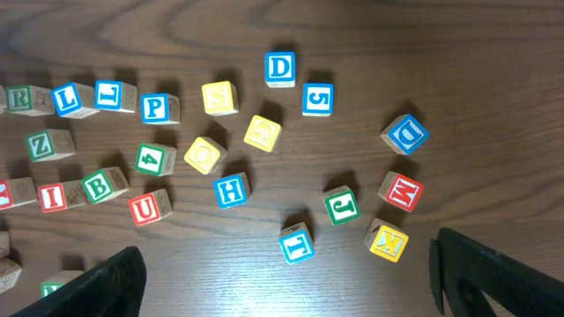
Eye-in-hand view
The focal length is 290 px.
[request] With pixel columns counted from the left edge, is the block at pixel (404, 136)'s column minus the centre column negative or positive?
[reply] Positive
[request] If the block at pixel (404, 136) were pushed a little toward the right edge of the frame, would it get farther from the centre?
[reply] Yes
